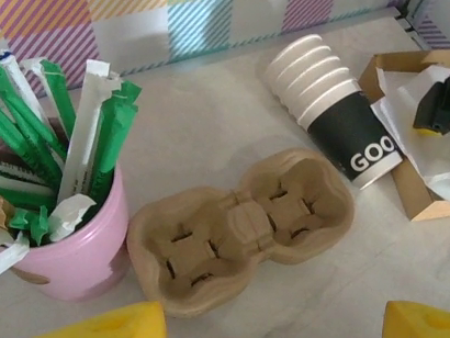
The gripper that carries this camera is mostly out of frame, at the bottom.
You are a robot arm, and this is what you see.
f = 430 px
Forward distance along the gripper's pointing direction, fingertips to the pulp cup carrier?
(1) 2.9 in
(2) 10.3 in
(3) 5.4 in
(4) 19.4 in
Answer:
2
The gripper needs to line up with the pulp cup carrier; what side-to-side move does that take?
(1) right 1.1 in
(2) left 1.1 in
Answer:
2
